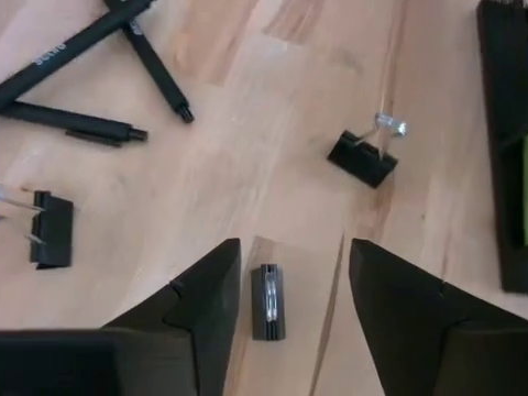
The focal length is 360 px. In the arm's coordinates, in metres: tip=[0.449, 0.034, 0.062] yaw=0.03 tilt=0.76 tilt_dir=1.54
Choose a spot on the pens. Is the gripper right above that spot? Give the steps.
Pens: pixel (37, 77)
Spot straight below the gripper: (282, 285)
Offset right in the picture ~ -0.128 m
Offset up in the picture ~ 0.102 m
Picture right, in the arm's axes = (cos(yaw), sin(yaw)) = (cos(0.03), sin(0.03)) = (1.000, 0.030)
Picture up, in the arm's axes = (-sin(yaw), cos(yaw)) = (-0.030, 1.000)
Move = offset right * picture right + offset up * picture up = -0.128 * (1.000, 0.030) + 0.102 * (-0.030, 1.000) = (-0.131, 0.098) m
Target = tip + move = (0.449, 0.034) + (-0.131, 0.098) = (0.318, 0.132) m
Distance to move = sqrt((-0.131)**2 + 0.098**2) = 0.164 m
Lined up (within 0.02 m)? 0.164 >= 0.02, so no
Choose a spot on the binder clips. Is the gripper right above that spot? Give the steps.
Binder clips: pixel (360, 157)
Spot straight below the gripper: (282, 285)
Offset right in the picture ~ 0.041 m
Offset up in the picture ~ 0.066 m
Picture right, in the arm's axes = (cos(yaw), sin(yaw)) = (cos(0.03), sin(0.03)) = (1.000, 0.030)
Picture up, in the arm's axes = (-sin(yaw), cos(yaw)) = (-0.030, 1.000)
Move = offset right * picture right + offset up * picture up = 0.041 * (1.000, 0.030) + 0.066 * (-0.030, 1.000) = (0.039, 0.067) m
Target = tip + move = (0.449, 0.034) + (0.039, 0.067) = (0.488, 0.101) m
Distance to move = sqrt(0.039**2 + 0.067**2) = 0.078 m
Lined up (within 0.02 m)? 0.078 >= 0.02, so no
